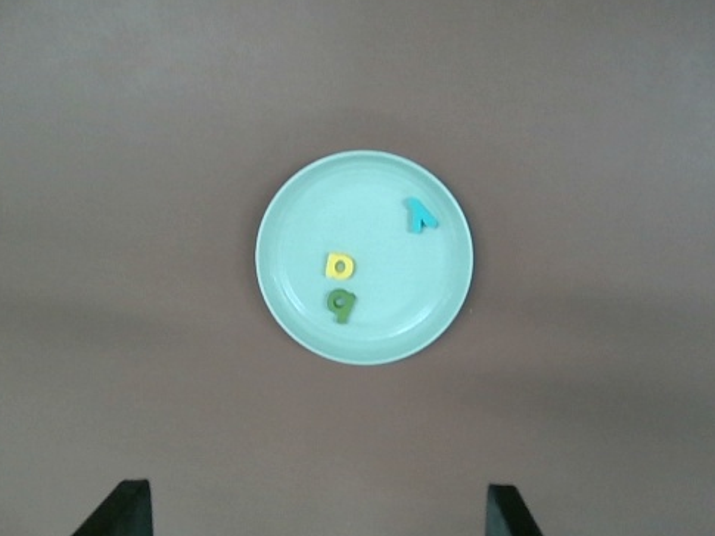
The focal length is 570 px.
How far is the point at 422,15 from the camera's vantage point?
1.640 feet

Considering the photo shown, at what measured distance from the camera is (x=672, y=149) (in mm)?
509

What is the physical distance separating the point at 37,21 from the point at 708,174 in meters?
0.622

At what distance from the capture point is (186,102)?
52.9 centimetres

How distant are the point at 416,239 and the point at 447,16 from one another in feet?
0.641

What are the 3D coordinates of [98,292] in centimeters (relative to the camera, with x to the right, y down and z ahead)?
(-26.1, 2.5, 57.3)

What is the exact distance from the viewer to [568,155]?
51.7 cm

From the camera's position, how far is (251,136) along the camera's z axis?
53.1 centimetres

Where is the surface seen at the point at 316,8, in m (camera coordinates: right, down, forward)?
(-0.036, -0.227, 0.504)

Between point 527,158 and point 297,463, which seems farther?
point 297,463

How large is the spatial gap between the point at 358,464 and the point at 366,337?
5.68 inches

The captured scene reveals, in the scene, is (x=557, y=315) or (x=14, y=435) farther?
(x=14, y=435)

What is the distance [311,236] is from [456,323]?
0.163 metres

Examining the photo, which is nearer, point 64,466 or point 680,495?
point 680,495

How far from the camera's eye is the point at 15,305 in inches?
22.92

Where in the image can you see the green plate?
(395, 311)

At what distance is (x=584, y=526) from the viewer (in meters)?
0.591

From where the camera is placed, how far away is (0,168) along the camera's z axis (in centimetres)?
55.2
